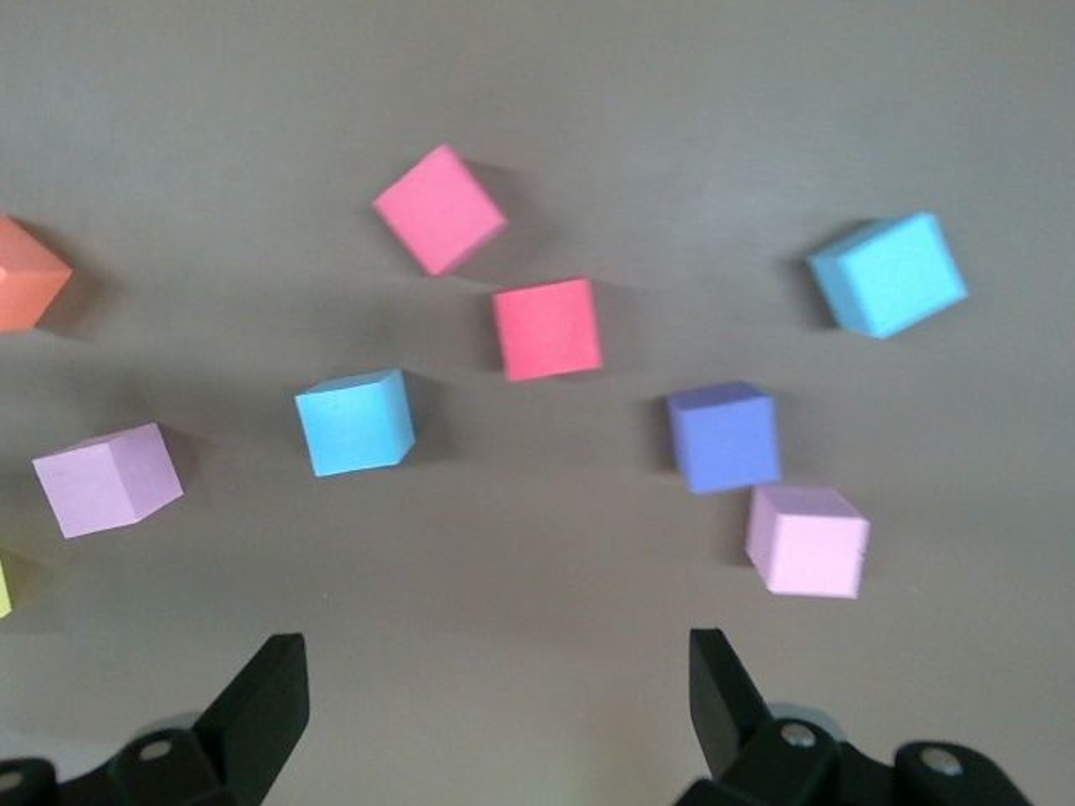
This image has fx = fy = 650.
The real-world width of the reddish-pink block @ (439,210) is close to 0.059 meters.
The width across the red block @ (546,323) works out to 0.063 meters.
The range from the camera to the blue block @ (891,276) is 0.411 meters.
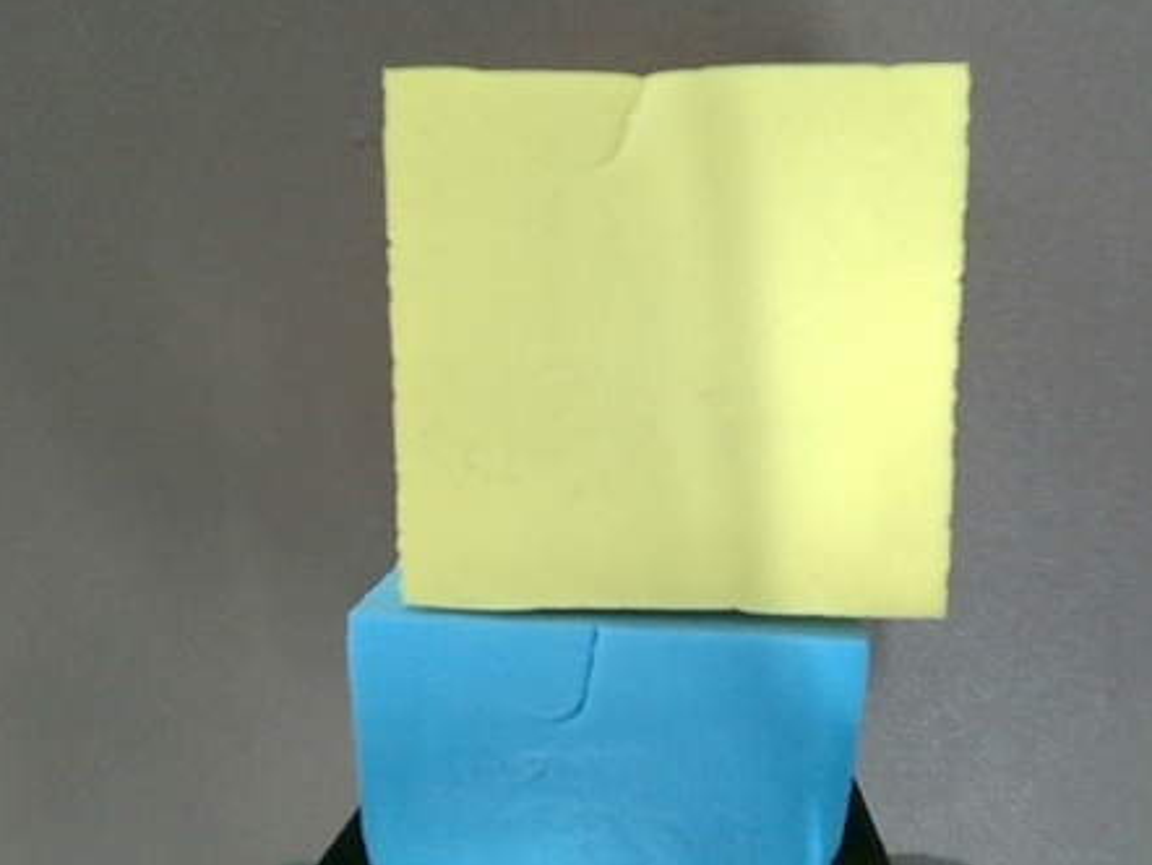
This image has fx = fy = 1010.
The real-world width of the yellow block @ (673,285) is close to 0.059 meters.
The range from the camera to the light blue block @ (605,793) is 0.113 meters.
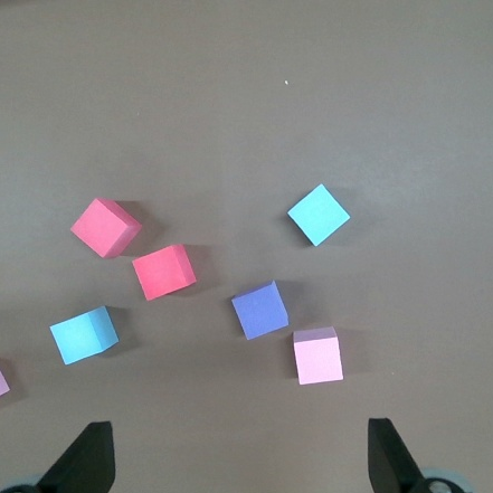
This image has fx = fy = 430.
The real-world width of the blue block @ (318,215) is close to 0.058 meters.
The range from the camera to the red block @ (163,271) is 0.592 meters.
